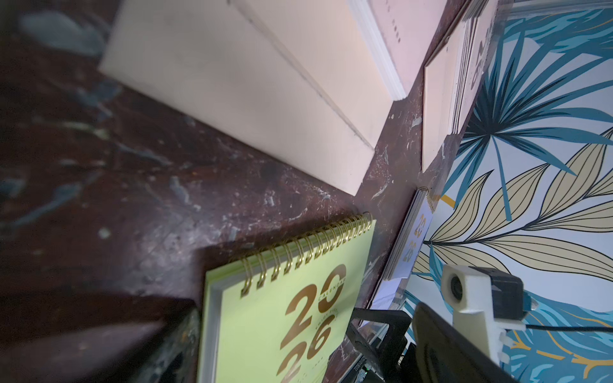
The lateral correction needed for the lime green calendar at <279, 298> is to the left.
